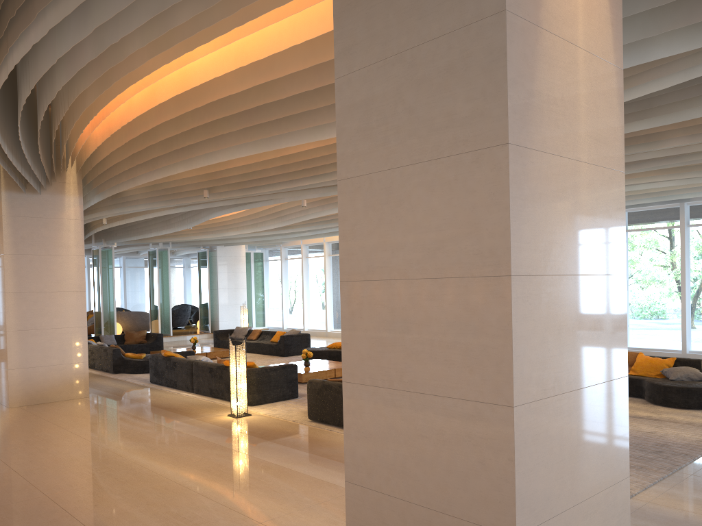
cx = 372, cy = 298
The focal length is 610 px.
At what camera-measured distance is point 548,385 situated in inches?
122

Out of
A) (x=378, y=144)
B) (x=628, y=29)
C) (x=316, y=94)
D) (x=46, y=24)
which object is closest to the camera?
(x=378, y=144)

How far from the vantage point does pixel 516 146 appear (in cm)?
291

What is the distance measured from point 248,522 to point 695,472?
4148 mm

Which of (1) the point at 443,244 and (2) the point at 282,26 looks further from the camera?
(2) the point at 282,26

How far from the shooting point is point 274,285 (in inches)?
987

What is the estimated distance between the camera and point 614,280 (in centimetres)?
362

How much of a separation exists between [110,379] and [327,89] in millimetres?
9254

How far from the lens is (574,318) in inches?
129

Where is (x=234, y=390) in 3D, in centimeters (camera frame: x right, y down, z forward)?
(-198, 134, 875)

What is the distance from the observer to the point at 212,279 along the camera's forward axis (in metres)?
23.4

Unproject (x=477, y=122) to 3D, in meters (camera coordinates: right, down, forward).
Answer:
(0.52, -0.87, 2.99)

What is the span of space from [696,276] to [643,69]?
30.9 feet

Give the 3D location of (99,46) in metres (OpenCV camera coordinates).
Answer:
(-2.09, -1.92, 4.65)

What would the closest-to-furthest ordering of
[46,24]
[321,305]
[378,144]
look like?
[378,144], [46,24], [321,305]

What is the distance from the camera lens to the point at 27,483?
593cm

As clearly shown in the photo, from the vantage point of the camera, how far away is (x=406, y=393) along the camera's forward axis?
11.1 feet

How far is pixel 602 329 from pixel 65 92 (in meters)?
5.84

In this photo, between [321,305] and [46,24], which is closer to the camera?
[46,24]

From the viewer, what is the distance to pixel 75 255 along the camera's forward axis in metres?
10.6

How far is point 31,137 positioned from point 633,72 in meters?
7.72

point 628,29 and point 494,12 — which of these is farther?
point 628,29

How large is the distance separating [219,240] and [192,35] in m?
17.4
